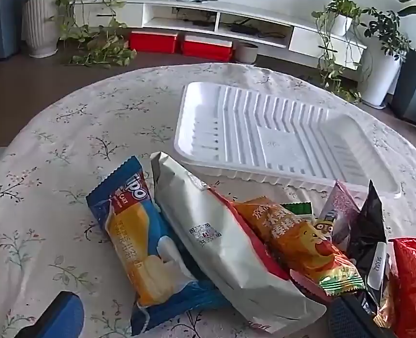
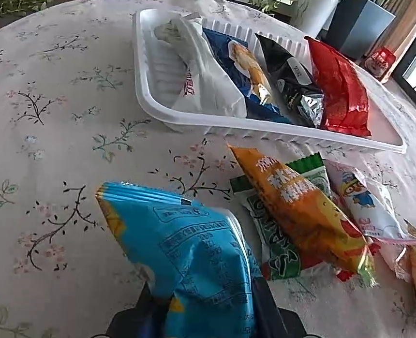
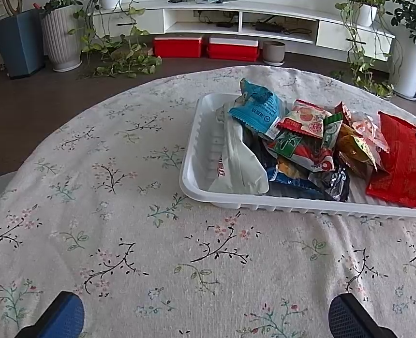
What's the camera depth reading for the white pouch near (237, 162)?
270 mm.
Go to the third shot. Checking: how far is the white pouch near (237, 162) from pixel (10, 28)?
2438 mm.
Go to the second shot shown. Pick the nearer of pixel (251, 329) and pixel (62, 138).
Pixel (251, 329).
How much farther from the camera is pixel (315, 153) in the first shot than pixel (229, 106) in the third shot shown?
62 mm.
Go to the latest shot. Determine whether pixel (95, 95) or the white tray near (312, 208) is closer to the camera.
The white tray near (312, 208).
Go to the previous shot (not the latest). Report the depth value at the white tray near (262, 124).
215 mm.
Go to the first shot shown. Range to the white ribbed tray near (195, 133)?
407 mm.
